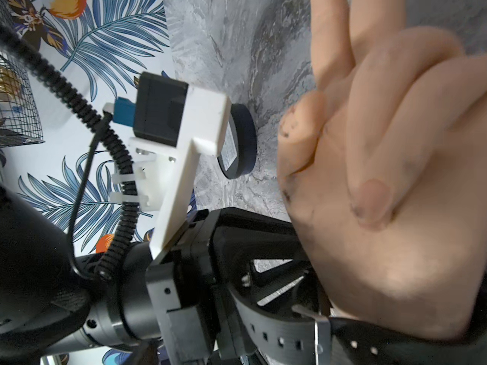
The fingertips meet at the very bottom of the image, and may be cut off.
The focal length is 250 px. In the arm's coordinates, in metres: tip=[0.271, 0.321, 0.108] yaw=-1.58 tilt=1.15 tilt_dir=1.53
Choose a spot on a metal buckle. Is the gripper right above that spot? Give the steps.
Metal buckle: pixel (319, 340)
Where the gripper would land: (285, 337)
Error right in the picture ≈ 0.008 m
Error up in the picture ≈ 0.003 m
Picture right, in the arm's axes = (cos(yaw), sin(yaw)) = (cos(-1.58), sin(-1.58)) = (-0.009, -1.000)
Picture up, in the arm's axes = (-sin(yaw), cos(yaw)) = (1.000, -0.009)
Move = error right × picture right + error up × picture up = 0.008 × (-0.009, -1.000) + 0.003 × (1.000, -0.009) = (0.003, -0.008) m
New position = tip + move = (0.271, 0.321) + (0.003, -0.008) = (0.274, 0.313) m
Length of the move = √(0.003² + (-0.008)²) = 0.009 m
Lined up (within 0.02 m)? 0.009 < 0.02, so yes
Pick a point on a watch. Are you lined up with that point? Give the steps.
Watch: pixel (443, 364)
Where the gripper would land: (285, 337)
Error right in the picture ≈ 0.035 m
Error up in the picture ≈ 0.011 m (measured parallel to the ground, though from here the point appears below the landing spot)
Picture right, in the arm's axes = (cos(yaw), sin(yaw)) = (cos(-1.58), sin(-1.58)) = (-0.009, -1.000)
Picture up, in the arm's axes = (-sin(yaw), cos(yaw)) = (1.000, -0.009)
Move = error right × picture right + error up × picture up = 0.035 × (-0.009, -1.000) + 0.011 × (1.000, -0.009) = (0.011, -0.035) m
New position = tip + move = (0.271, 0.321) + (0.011, -0.035) = (0.282, 0.286) m
Length of the move = √(0.011² + (-0.035)²) = 0.037 m
Lined up (within 0.02 m)? 0.037 ≥ 0.02, so no
